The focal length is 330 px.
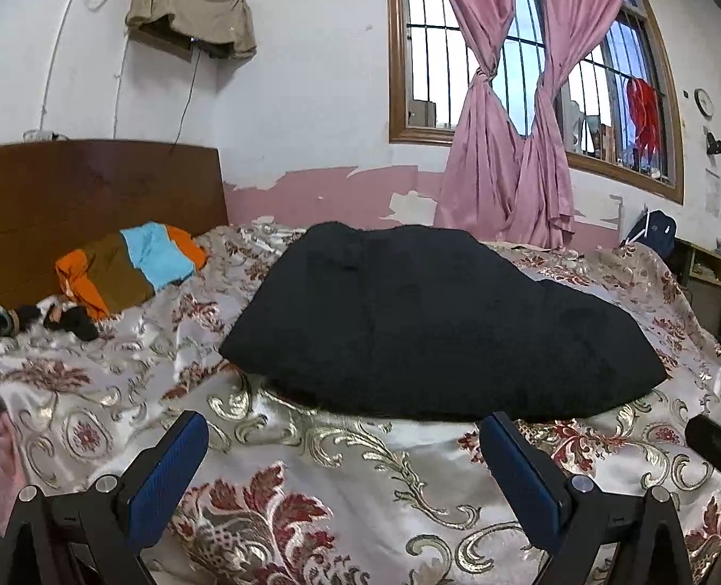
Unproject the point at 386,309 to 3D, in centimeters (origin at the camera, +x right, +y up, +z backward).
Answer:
(2.5, -1.7, -32.3)

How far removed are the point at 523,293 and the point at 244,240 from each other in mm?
1212

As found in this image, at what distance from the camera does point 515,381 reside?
0.934 ft

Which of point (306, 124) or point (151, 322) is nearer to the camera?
point (151, 322)

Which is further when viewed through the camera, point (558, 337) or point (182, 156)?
point (182, 156)

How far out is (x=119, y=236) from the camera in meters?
0.791

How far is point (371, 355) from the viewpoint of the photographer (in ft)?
0.962

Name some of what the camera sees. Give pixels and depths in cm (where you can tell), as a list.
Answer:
- black garment (429, 324): 30.7 cm
- bed (328, 488): 22.9 cm
- striped cloth (137, 265): 79.4 cm
- wooden headboard (57, 201)

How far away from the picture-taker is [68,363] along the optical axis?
38.1 centimetres

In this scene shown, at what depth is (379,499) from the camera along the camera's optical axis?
238 mm

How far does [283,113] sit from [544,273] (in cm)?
136.4

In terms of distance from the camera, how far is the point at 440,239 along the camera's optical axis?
448 millimetres

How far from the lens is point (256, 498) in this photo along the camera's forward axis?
19.0cm

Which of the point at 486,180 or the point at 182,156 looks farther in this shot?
the point at 486,180

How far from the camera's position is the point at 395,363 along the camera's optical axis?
29.2cm

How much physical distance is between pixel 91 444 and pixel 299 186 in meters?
1.460

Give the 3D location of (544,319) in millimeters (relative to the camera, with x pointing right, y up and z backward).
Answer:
(202, -26, -320)

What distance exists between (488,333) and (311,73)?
1.579 m
